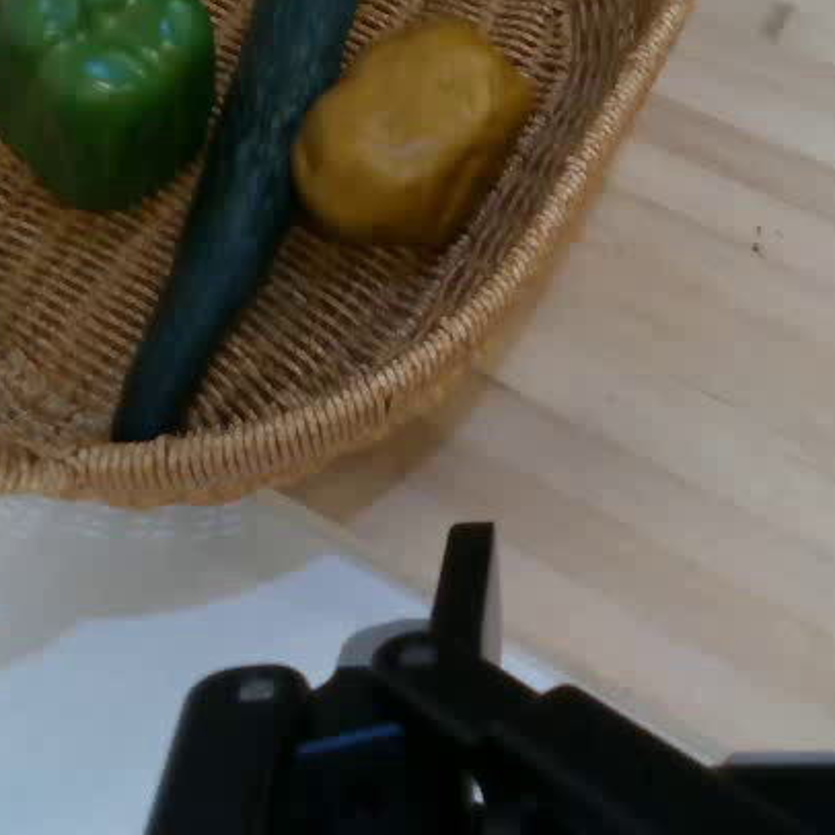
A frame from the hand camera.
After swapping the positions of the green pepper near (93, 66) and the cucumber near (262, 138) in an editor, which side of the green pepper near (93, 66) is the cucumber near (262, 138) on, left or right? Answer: Left.
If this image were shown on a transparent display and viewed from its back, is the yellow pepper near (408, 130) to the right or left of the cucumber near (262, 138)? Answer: Left.
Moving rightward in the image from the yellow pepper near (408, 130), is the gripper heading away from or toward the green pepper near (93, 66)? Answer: Away from.
